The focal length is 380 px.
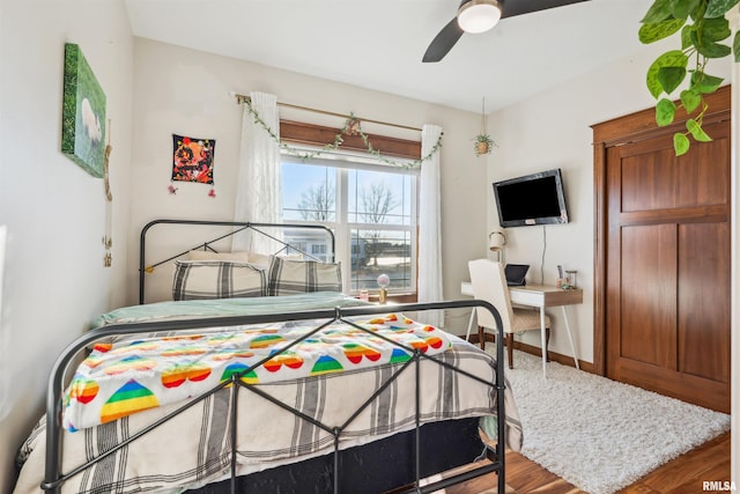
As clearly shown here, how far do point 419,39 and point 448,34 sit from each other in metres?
0.57

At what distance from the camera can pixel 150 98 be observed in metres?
2.83

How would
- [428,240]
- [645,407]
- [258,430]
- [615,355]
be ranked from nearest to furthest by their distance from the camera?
[258,430] → [645,407] → [615,355] → [428,240]

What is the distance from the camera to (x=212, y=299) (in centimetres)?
235

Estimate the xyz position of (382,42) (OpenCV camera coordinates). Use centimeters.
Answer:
(9, -153, 285)

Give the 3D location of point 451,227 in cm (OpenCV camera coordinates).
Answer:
(87, -21, 409)

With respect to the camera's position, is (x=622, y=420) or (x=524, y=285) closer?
(x=622, y=420)

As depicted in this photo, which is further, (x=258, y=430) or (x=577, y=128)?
(x=577, y=128)

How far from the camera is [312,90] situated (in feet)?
11.1

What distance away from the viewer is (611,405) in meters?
2.55

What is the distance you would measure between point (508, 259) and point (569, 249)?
0.74 m

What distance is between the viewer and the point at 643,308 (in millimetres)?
2906

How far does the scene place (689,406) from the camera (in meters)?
2.54

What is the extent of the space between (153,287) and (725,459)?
3536mm

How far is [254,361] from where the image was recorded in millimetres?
1109

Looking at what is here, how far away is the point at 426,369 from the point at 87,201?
1638mm

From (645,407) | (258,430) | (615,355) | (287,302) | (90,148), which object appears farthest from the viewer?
(615,355)

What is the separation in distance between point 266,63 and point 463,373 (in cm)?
293

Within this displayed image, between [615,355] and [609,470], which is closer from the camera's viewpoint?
[609,470]

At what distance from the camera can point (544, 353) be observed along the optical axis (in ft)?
10.2

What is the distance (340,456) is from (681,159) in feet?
9.91

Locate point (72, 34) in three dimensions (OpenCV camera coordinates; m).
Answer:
(-1.15, -0.82, 1.47)

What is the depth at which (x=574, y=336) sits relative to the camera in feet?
11.1
